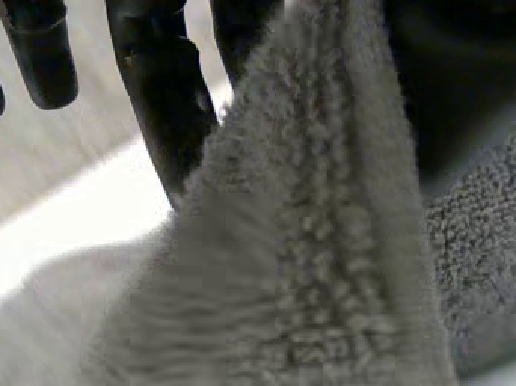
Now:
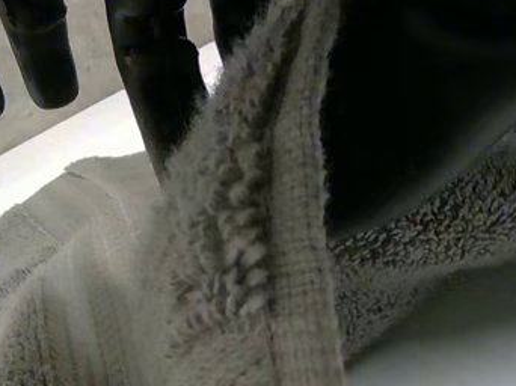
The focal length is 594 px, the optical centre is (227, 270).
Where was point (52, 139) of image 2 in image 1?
[15, 230]
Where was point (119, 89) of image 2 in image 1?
[81, 173]
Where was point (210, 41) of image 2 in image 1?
hidden
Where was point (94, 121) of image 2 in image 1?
[57, 209]
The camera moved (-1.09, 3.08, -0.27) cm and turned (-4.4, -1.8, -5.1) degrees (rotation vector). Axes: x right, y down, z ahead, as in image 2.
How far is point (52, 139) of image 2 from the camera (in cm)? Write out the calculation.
In image 1: (15, 230)
Lens distortion: small
Without the rotation = (15, 230) rotated by (4.4, 1.8, 5.1) degrees = (40, 167)
Shift in y = 167 − 139 = 28 px
Pixels from centre = 167 − 270 = -103 px
Depth = (focal length × move down − pixels from centre × move ahead) / shift = (594 × 3.08 − (-103) × (-0.27)) / 28 = (1829.52 − 27.81) / 28 = 1801.71 / 28 = 64.3 cm
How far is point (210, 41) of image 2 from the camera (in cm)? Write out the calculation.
In image 1: hidden, so can't triangulate
Estimated depth ≈ 73.4 cm
